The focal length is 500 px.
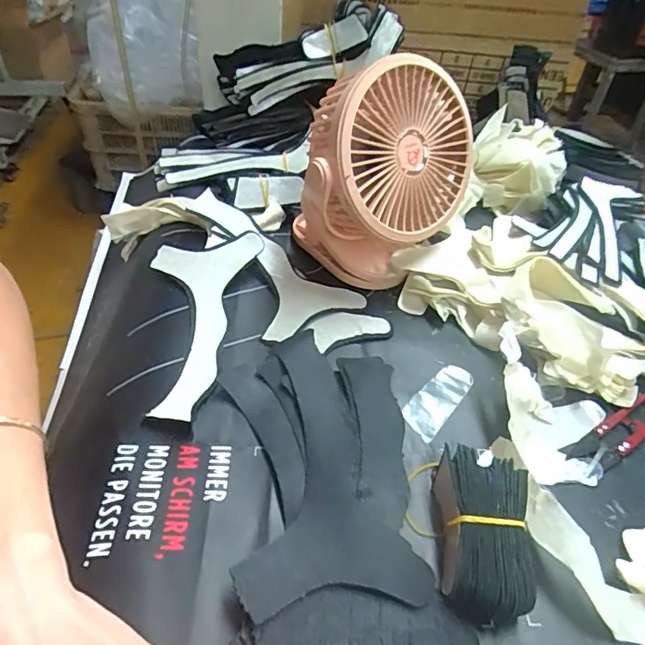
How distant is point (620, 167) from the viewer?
54.9 centimetres

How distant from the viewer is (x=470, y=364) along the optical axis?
36.9 cm

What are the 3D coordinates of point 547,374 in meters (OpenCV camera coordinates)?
(0.155, 0.036, 0.342)

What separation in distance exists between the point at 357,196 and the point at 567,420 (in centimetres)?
21.0

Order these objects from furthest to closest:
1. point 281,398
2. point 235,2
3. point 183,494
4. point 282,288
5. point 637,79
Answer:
point 637,79, point 235,2, point 282,288, point 281,398, point 183,494

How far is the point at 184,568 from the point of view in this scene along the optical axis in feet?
0.841

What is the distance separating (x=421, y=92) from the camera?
1.315 feet

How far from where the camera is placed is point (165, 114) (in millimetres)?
1281

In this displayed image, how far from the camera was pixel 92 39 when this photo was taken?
1314 mm

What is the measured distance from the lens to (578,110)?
6.920 feet

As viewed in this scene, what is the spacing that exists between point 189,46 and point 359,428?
1.116m

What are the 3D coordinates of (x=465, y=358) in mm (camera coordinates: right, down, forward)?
(108, 27, 376)

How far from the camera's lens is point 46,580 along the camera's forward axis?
0.206 metres

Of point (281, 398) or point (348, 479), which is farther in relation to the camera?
point (281, 398)

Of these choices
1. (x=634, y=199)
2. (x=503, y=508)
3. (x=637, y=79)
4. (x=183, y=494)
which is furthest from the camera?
(x=637, y=79)

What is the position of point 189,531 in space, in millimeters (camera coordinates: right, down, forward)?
(-72, 113, 268)

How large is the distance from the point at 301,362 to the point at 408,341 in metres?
0.091

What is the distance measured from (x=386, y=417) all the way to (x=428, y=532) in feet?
0.248

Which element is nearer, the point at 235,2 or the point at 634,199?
the point at 634,199

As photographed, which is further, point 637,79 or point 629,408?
point 637,79

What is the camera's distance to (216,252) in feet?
1.365

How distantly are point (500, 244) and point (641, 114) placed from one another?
1759mm

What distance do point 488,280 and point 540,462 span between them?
0.508 ft
